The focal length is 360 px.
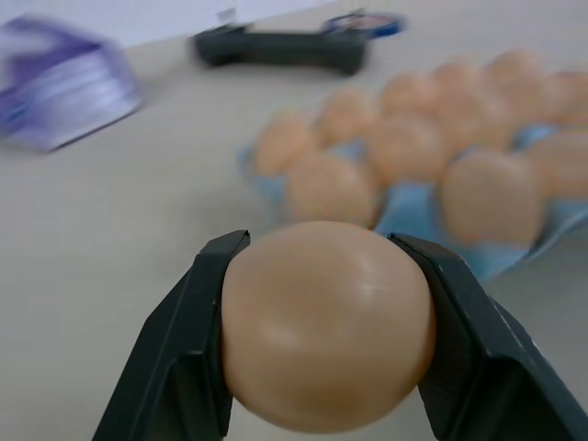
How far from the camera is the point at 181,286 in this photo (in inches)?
2.76

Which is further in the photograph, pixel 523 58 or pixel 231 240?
pixel 523 58

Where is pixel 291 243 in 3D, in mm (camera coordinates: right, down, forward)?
(0, 4, 73)

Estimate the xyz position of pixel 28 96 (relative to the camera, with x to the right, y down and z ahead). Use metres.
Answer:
(-0.227, -0.108, 0.308)

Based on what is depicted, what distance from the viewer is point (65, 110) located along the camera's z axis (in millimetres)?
315

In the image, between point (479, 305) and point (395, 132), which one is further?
point (395, 132)

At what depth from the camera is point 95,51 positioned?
0.33 metres

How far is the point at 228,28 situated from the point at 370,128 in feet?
1.17

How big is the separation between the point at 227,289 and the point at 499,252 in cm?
11.6

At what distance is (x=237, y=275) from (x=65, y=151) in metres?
0.32

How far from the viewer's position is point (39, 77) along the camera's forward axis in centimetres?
31.0

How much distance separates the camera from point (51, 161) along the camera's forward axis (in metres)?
0.30

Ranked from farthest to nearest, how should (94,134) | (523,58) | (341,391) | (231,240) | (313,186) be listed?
(94,134) > (523,58) > (313,186) > (231,240) > (341,391)

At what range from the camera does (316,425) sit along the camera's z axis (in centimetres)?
6.2

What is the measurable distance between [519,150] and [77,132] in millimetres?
339

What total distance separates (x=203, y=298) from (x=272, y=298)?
1.3cm

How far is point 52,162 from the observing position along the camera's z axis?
29.5 centimetres

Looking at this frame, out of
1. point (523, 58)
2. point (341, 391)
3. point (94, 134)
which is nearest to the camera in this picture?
point (341, 391)

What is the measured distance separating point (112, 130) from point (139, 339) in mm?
329

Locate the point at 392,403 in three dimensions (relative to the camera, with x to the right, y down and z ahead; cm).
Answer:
(1.7, 3.2, 6.4)

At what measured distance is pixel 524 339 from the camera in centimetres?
6.0

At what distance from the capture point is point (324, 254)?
69 millimetres

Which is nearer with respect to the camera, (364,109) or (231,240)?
(231,240)
